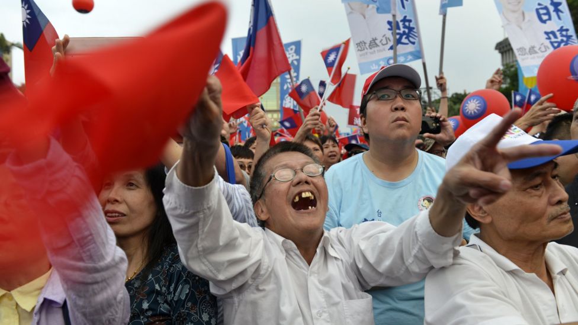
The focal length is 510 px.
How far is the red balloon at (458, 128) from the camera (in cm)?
732.0
